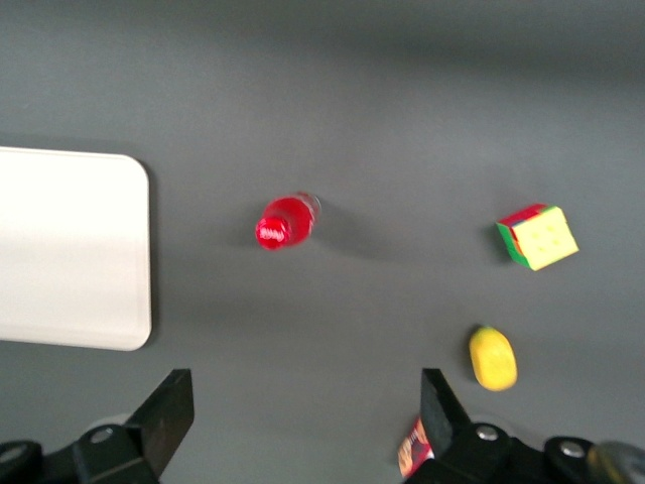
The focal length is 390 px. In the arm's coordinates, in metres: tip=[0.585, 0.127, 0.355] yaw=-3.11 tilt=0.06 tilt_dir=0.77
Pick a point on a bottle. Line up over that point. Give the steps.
Bottle: pixel (285, 226)
Where the gripper would land: (331, 238)
Gap right in the picture ≈ -0.034 m
Gap up in the picture ≈ 0.037 m
Picture right, in the arm's axes = (cos(yaw), sin(yaw)) = (cos(-3.11), sin(-3.11)) = (-1.000, -0.032)
Picture up, in the arm's axes = (-sin(yaw), cos(yaw)) = (0.032, -1.000)
Move = gap right × picture right + gap up × picture up = -0.034 × (-1.000, -0.032) + 0.037 × (0.032, -1.000) = (0.035, -0.036) m
Goal = tip + move = (0.585, 0.127) + (0.035, -0.036) = (0.620, 0.091) m
Length of the move = √(0.035² + (-0.036)²) = 0.050 m
Lined up before moving (within 0.02 m)? 0.050 ≥ 0.02, so no
